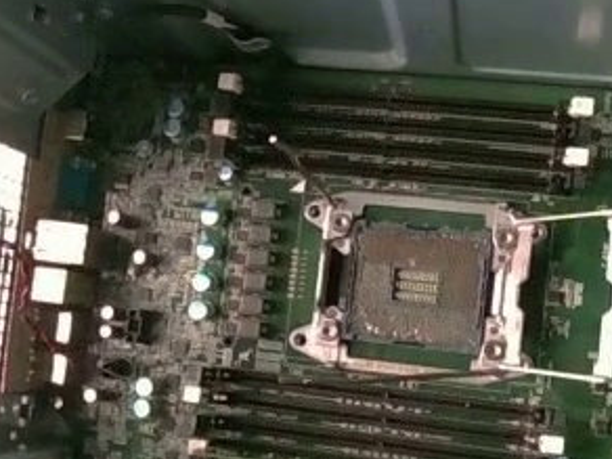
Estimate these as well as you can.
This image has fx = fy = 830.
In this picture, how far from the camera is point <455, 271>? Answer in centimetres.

35.4 centimetres

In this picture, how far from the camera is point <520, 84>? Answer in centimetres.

36.0 centimetres

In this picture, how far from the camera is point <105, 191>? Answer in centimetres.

39.4 centimetres

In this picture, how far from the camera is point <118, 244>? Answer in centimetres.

38.7 centimetres

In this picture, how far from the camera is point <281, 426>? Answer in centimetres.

35.8 centimetres

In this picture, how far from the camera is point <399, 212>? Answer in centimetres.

36.5 centimetres

